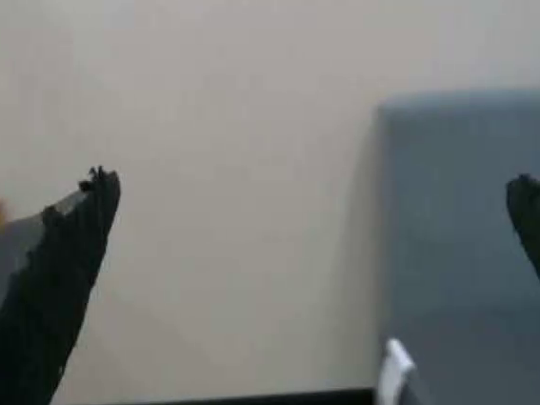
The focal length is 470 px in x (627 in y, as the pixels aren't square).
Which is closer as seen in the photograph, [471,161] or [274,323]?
[471,161]

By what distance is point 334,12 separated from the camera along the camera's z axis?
3.266ft

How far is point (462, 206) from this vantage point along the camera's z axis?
878 mm

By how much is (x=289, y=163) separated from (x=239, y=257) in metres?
0.197

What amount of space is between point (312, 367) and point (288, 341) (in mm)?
76

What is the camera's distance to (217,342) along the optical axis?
1.095 meters

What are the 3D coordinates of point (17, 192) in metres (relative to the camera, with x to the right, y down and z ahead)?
(-0.564, -0.018, 1.043)

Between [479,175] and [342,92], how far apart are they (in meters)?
0.312

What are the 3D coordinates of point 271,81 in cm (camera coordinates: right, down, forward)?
(0.5, -19.9, 101.6)

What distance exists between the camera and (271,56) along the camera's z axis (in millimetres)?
1008

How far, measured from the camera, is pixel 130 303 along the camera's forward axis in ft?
3.542

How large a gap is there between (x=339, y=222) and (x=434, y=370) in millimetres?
427

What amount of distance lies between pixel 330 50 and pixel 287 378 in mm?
578

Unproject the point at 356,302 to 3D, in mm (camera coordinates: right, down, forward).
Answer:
(202, 174, 1087)

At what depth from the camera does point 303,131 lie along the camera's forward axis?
1.032 meters

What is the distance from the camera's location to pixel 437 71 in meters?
1.014

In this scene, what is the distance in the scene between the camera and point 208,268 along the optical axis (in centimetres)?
107.1

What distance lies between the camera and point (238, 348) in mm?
1097

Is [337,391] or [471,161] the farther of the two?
[337,391]

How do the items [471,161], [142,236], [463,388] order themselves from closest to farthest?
1. [463,388]
2. [471,161]
3. [142,236]

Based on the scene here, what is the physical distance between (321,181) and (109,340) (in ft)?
1.851

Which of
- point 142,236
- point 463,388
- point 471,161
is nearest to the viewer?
point 463,388

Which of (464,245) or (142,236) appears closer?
(464,245)
